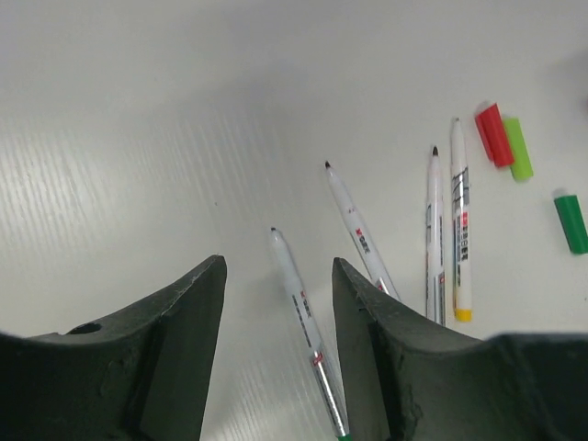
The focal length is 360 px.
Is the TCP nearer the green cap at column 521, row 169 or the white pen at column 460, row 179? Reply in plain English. Of the white pen at column 460, row 179 and the green cap at column 521, row 169, the fingertips are closer to the white pen.
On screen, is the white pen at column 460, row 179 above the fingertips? Yes.
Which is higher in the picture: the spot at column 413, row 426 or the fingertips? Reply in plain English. In the picture, the fingertips appear higher than the spot at column 413, row 426.
